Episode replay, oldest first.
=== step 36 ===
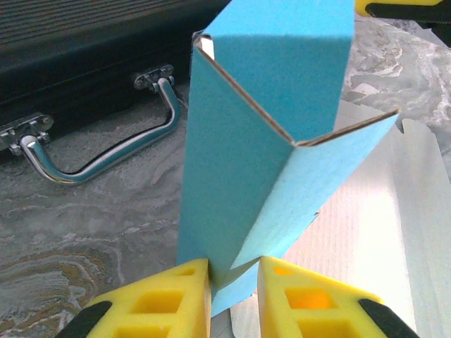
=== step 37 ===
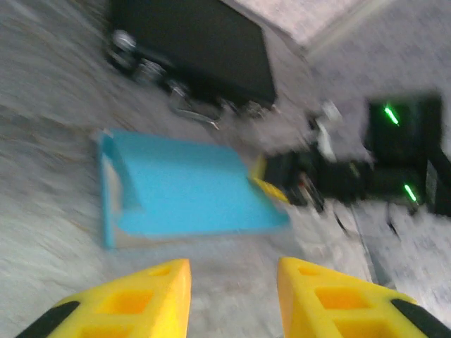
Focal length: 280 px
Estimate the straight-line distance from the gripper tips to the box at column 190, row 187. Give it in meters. 0.219
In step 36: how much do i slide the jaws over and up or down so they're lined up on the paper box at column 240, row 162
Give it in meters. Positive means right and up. [0.001, 0.047]
